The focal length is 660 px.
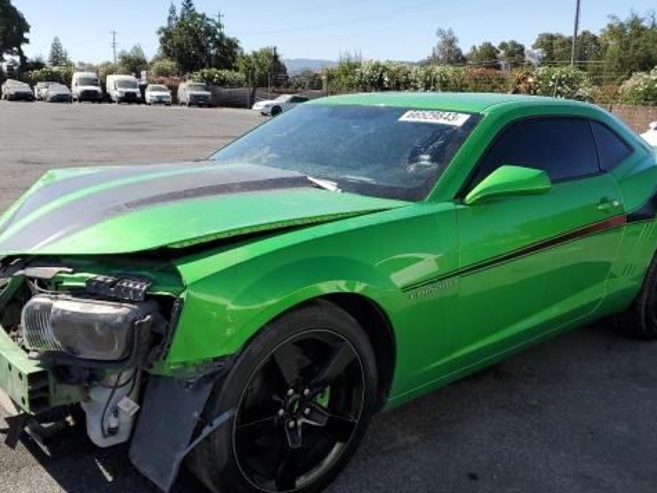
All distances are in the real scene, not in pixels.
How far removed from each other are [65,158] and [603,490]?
12743 millimetres

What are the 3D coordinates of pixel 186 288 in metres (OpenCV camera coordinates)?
(-0.46, 0.14, 2.12)

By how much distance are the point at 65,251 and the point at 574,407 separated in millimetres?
2718

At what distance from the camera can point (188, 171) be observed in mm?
3261

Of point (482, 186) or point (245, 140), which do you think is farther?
point (245, 140)

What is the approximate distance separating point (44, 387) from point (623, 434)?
273 cm

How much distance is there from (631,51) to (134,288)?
2775 inches

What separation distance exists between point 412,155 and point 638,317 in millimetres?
2251

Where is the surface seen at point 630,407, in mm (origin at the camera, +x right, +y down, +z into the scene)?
(1644, 881, 3630)

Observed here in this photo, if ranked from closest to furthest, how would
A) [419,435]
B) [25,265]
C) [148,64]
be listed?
[25,265], [419,435], [148,64]

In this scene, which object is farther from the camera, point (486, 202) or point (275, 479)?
point (486, 202)

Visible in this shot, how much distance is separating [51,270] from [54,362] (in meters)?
0.43

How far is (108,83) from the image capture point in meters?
50.2

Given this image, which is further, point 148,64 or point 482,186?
point 148,64

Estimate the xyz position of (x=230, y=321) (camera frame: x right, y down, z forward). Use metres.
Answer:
(-0.33, 0.25, 2.17)

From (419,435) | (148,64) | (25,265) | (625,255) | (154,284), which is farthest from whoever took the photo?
(148,64)

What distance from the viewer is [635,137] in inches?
175

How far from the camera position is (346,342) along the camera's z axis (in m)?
2.56

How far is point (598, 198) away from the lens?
148 inches

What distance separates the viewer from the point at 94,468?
271 cm

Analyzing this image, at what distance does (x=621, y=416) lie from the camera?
3.53 meters

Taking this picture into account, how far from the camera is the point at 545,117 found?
370 centimetres

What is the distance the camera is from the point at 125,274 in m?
2.23
